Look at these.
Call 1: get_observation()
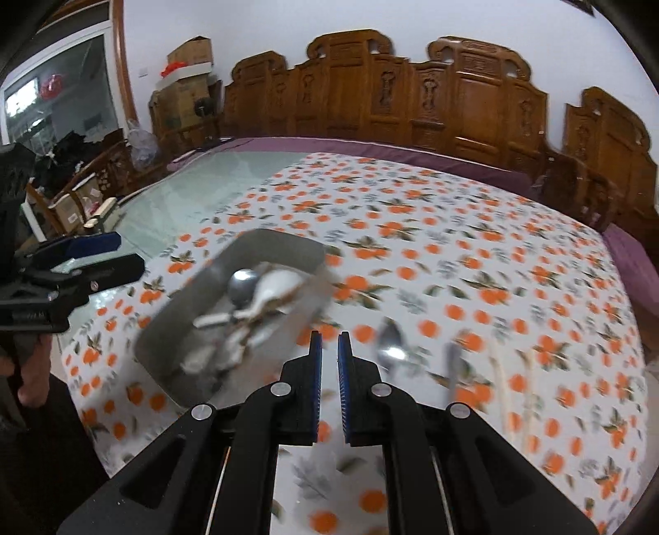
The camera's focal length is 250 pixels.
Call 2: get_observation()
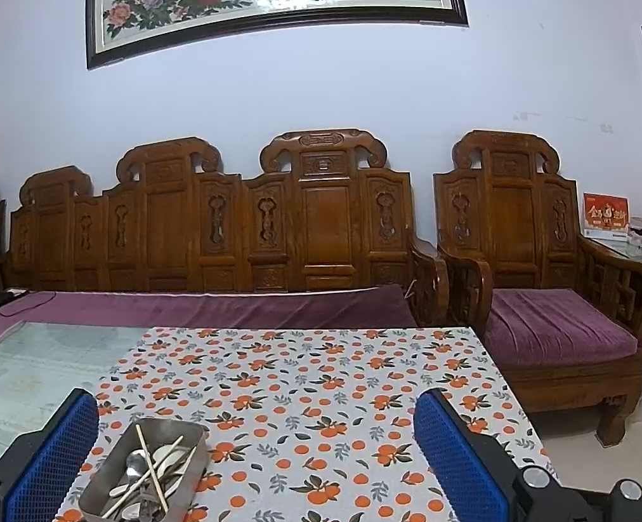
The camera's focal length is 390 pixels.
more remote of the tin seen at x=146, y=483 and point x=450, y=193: Point x=450, y=193.
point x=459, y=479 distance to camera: 3.4 in.
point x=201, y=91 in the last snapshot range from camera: 62.2 in.
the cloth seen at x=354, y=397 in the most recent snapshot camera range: 26.7 in.
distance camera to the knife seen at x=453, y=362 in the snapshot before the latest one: 8.3 in.
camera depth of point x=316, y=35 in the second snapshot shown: 58.8 in.
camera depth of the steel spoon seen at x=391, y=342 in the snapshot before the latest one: 9.3 in.
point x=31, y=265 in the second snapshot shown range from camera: 66.8 in.
